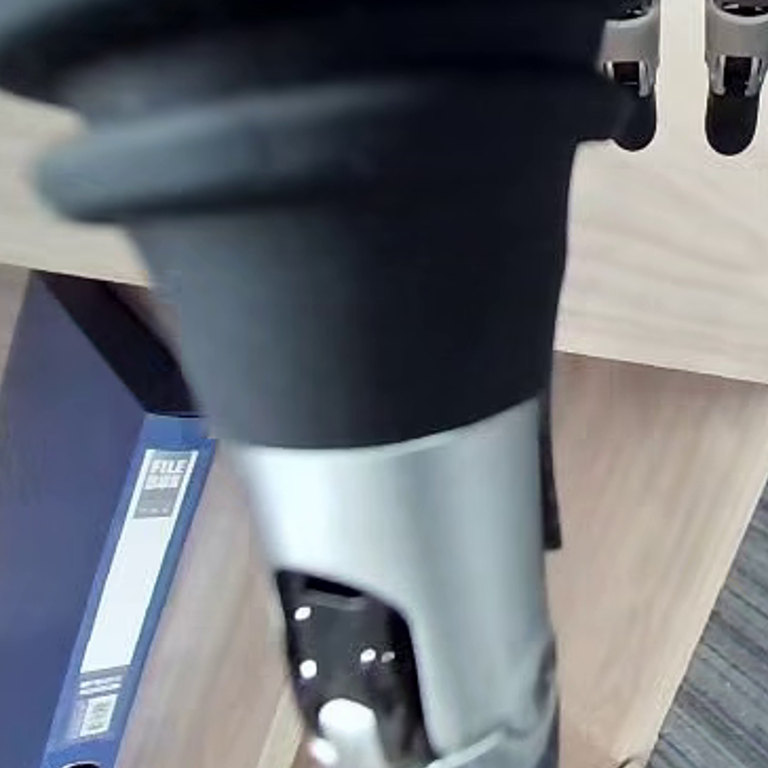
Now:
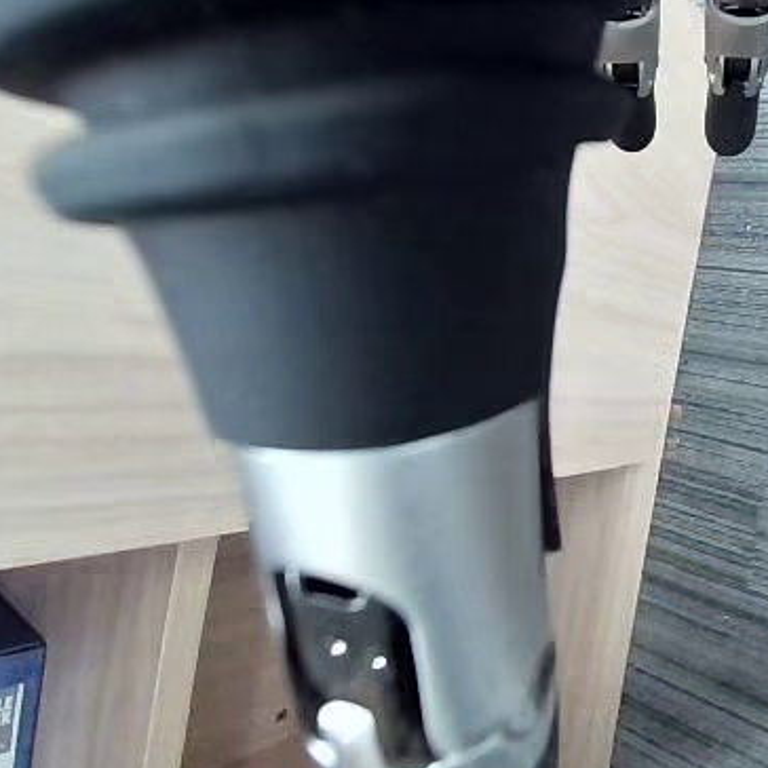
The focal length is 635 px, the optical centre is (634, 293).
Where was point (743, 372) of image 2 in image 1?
out of view
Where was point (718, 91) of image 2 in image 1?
on the gripper
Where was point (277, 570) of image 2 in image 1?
on the gripper
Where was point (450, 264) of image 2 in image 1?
on the gripper
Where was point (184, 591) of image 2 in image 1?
hidden
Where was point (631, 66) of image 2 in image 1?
on the gripper
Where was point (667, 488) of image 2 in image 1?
out of view
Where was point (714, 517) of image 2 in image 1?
out of view
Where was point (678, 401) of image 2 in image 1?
out of view
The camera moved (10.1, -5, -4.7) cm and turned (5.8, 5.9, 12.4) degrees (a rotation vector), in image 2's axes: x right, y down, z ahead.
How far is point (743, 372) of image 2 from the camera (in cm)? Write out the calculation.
In image 1: out of view, so can't triangulate
Estimated depth: about 65.6 cm
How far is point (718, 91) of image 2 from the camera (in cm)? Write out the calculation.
In image 1: it moves with the camera, so can't triangulate
Estimated depth: about 19.0 cm
